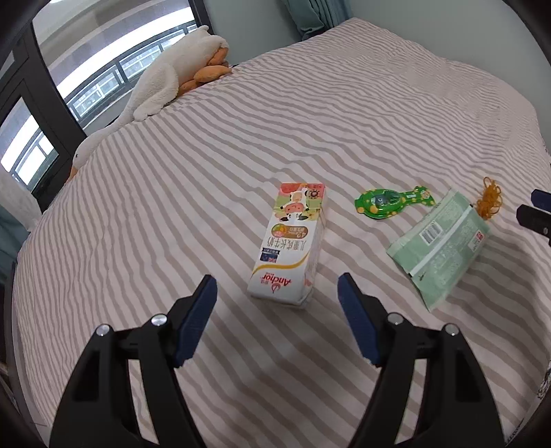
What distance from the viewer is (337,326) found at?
0.549 ft

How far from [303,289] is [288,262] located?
0.088 feet

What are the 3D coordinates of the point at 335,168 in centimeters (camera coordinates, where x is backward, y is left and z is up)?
(-26.8, -7.8, 7.3)

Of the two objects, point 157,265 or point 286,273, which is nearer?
point 286,273

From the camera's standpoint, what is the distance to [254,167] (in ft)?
0.977

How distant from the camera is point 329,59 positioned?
512 mm

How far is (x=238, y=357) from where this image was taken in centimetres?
16.7

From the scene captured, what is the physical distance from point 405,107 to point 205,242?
456 millimetres

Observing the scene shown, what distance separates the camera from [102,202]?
0.331 m

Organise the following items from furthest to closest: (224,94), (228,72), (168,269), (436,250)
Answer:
(228,72) → (224,94) → (168,269) → (436,250)

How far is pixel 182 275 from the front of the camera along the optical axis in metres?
0.222

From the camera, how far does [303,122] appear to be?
1.114 ft

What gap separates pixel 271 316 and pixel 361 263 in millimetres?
102

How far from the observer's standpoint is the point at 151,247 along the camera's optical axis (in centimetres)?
25.4

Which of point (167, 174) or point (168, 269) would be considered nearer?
point (168, 269)

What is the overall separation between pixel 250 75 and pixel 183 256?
54.4cm

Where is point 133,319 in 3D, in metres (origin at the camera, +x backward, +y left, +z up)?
(-0.197, 0.176, -0.117)

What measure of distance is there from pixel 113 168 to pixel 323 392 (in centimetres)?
55.5

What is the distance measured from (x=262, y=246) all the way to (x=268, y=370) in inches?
4.60

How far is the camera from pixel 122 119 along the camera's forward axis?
0.498m

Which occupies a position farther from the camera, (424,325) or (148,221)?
(148,221)

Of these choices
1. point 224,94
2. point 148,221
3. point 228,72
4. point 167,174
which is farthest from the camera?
point 228,72

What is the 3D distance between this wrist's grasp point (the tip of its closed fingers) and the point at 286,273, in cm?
4.4

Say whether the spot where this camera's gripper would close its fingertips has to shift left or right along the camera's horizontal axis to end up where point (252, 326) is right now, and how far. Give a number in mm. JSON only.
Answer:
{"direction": "left", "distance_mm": 22}

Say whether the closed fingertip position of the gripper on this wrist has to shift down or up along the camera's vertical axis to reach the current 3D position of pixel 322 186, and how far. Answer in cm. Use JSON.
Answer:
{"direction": "up", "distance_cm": 7.3}

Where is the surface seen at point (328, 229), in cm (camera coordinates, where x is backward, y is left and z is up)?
(-22.5, -5.6, -0.6)

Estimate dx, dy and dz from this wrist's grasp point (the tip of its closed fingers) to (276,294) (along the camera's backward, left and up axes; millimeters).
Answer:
(-36, 0, -22)
